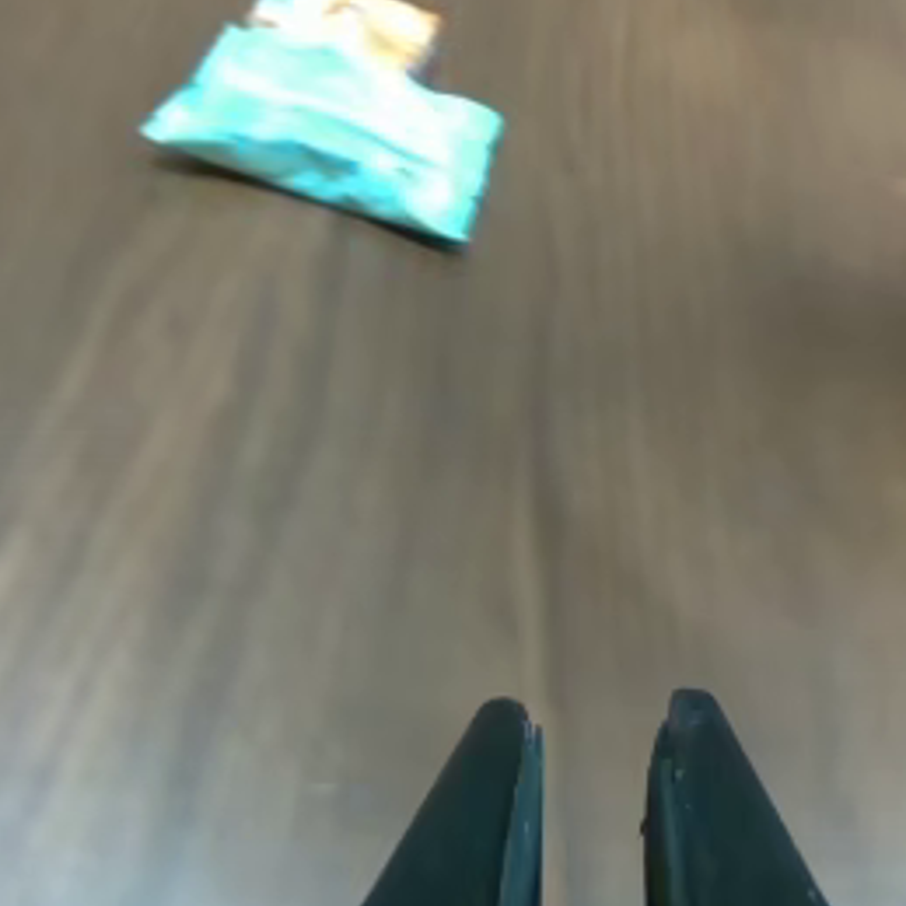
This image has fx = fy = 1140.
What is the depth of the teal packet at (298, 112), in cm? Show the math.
Physical size ≈ 12.6 cm
Edge pixels: (193, 77), (485, 175)
Size in pixels = √((485 − 193)² + (175 − 77)²) = 308 px
Depth = focal length × physical size / size in pixels = 1140 × 12.6 / 308 = 46.6 cm
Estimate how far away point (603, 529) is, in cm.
40.6
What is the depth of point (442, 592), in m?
0.376
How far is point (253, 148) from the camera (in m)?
0.458
